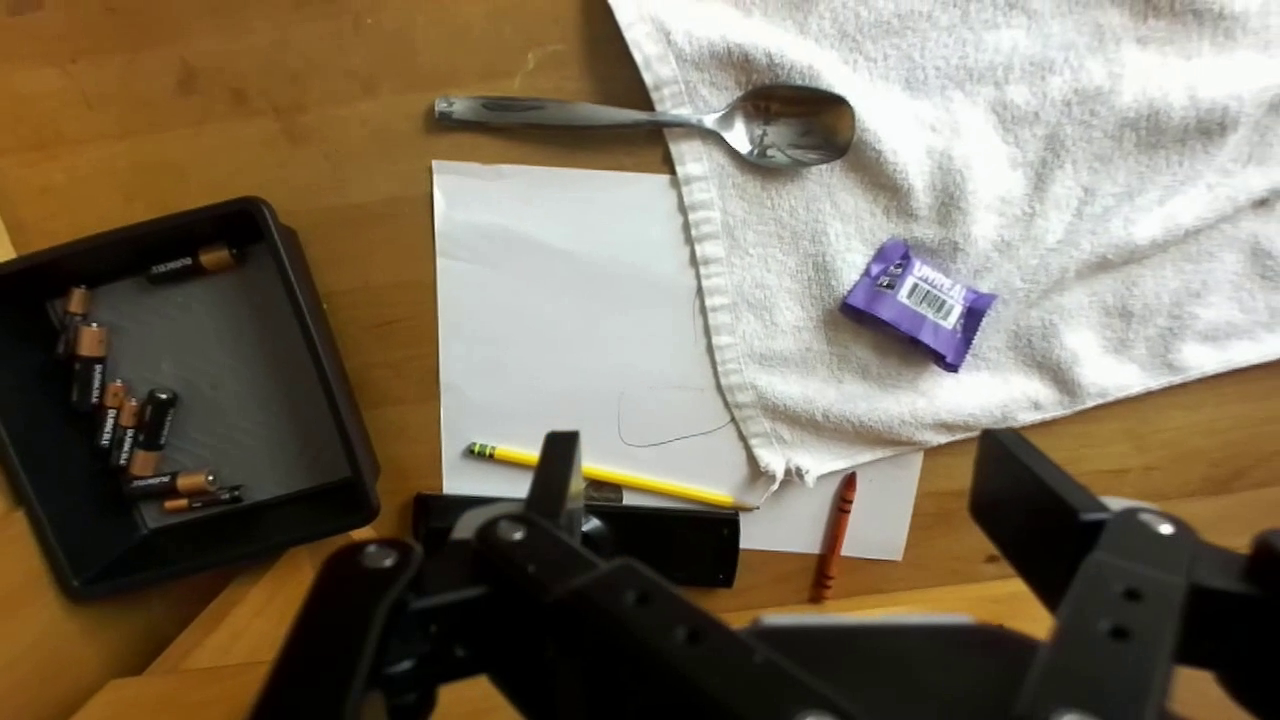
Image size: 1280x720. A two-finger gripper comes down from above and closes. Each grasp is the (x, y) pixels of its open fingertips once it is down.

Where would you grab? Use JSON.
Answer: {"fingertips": [[882, 377], [963, 229]]}

